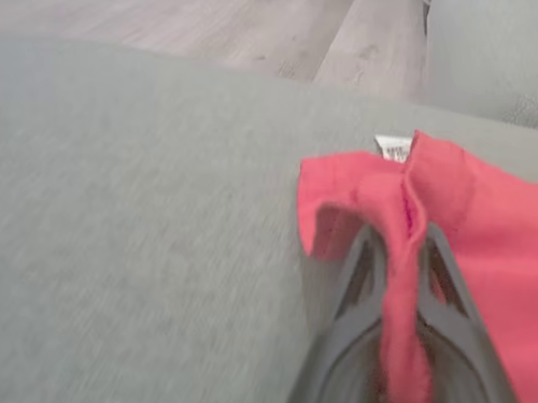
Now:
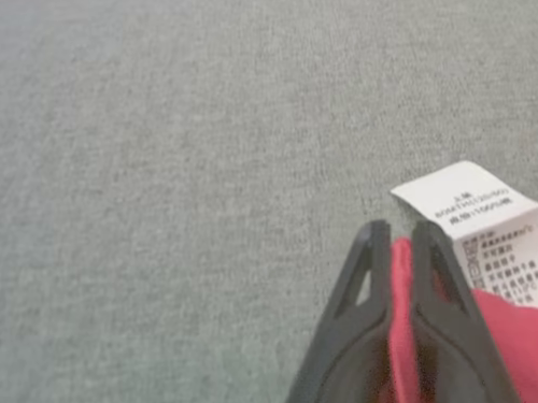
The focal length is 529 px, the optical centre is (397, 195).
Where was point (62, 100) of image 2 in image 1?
[186, 102]
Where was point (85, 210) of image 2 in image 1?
[186, 146]
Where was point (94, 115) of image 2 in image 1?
[202, 112]
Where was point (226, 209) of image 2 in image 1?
[259, 164]
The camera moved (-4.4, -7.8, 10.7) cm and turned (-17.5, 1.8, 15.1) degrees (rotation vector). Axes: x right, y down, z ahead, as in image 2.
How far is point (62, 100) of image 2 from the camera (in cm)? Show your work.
Match in image 1: (186, 102)
Lens distortion: small
With the camera's turn undone = (186, 102) rotated by (17.5, -1.8, -15.1) degrees = (105, -10)
Shift in y = -10 - 100 = -110 px
Pixels from centre = -10 - 195 = -205 px
Depth = (focal length * move down - pixels from centre * move ahead) / shift = (529 * (-7.8) - (-205) * 10.7) / (-110) = (-4126.2 - (-2193.5)) / (-110) = -1932.7 / (-110) = 17.6 cm
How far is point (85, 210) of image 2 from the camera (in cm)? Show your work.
Match in image 1: (186, 146)
Lens distortion: small
With the camera's turn undone = (186, 146) rotated by (17.5, -1.8, -15.1) degrees = (125, 39)
Shift in y = 39 - 210 = -171 px
Pixels from centre = 39 - 195 = -156 px
Depth = (focal length * move down - pixels from centre * move ahead) / shift = (529 * (-7.8) - (-156) * 10.7) / (-171) = (-4126.2 - (-1669.2)) / (-171) = -2457 / (-171) = 14.4 cm
